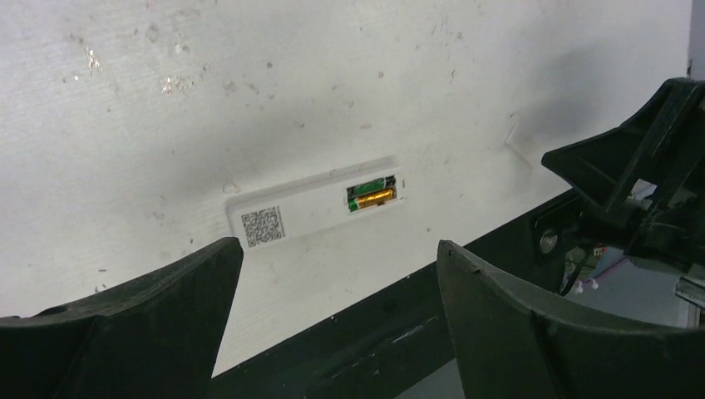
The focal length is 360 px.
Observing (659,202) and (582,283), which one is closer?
(659,202)

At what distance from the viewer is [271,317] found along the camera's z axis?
1.019 feet

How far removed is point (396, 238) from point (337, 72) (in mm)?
162

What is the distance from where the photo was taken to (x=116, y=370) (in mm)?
72

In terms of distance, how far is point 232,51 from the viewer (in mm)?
252

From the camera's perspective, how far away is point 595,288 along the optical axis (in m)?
0.506

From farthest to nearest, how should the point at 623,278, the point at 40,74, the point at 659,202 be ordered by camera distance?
1. the point at 623,278
2. the point at 659,202
3. the point at 40,74

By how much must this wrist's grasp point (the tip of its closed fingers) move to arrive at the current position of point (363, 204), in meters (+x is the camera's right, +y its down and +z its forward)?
(0.016, -0.016, 0.153)

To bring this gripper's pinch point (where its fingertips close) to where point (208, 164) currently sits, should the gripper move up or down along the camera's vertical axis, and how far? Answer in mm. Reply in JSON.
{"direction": "up", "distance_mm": 46}

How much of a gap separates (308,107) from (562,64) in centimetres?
29.9

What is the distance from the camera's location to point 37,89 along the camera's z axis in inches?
8.34

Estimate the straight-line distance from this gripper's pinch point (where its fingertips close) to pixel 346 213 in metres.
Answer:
0.147

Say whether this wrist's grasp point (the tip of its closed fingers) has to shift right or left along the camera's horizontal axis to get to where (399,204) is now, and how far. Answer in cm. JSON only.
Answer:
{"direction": "right", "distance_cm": 5.1}

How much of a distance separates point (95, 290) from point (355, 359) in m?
0.234

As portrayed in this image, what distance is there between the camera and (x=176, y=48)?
0.779 feet

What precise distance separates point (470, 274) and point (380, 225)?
230 mm

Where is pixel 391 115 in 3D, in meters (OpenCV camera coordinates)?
(0.037, -0.078, 0.318)

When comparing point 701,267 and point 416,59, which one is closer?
point 416,59

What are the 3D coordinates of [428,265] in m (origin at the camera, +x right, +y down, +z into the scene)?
(0.081, 0.064, 0.374)

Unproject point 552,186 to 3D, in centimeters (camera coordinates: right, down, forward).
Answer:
(24.3, -2.1, 43.1)

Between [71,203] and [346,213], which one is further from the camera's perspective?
[346,213]

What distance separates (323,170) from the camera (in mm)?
302

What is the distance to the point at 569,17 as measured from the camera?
38.3cm

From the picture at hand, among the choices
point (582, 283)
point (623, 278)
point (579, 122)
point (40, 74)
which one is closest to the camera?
point (40, 74)

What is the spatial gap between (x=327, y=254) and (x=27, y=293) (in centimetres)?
21.0

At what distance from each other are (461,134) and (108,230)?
31.0cm

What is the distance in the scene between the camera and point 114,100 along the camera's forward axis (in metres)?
0.229
